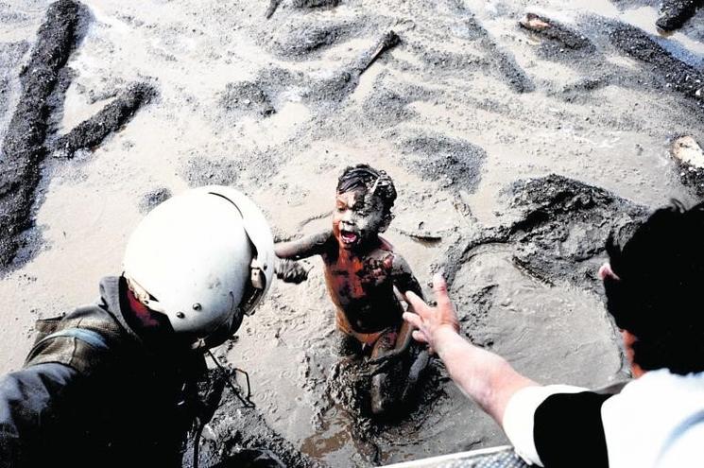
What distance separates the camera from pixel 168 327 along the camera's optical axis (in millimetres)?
2572

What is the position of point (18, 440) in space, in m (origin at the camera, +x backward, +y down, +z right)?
(-1.97, 0.66, -1.06)

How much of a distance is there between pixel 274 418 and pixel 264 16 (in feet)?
16.9

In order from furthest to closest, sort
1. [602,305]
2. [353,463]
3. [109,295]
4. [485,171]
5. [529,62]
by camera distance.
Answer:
[529,62] → [485,171] → [602,305] → [353,463] → [109,295]

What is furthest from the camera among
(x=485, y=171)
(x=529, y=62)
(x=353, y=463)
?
(x=529, y=62)

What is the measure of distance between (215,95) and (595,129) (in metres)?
3.88

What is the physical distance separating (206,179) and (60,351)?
3.54 meters

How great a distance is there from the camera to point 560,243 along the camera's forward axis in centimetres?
505

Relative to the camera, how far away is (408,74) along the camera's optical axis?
6684mm

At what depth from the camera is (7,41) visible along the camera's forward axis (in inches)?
282

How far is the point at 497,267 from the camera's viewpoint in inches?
193

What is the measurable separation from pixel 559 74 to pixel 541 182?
5.95 ft

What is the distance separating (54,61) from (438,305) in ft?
19.6

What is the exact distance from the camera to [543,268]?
4.89 meters

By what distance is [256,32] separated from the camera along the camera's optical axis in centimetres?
722

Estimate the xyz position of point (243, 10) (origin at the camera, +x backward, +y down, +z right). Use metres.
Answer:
(-7.57, -2.74, -1.34)

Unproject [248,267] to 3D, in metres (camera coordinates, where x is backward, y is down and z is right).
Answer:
(-2.73, 0.15, -0.46)

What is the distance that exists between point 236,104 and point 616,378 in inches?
172

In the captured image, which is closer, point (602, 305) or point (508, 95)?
point (602, 305)

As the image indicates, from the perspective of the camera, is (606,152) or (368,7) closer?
(606,152)

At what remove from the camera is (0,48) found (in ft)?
23.1

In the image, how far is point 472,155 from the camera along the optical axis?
19.1 ft
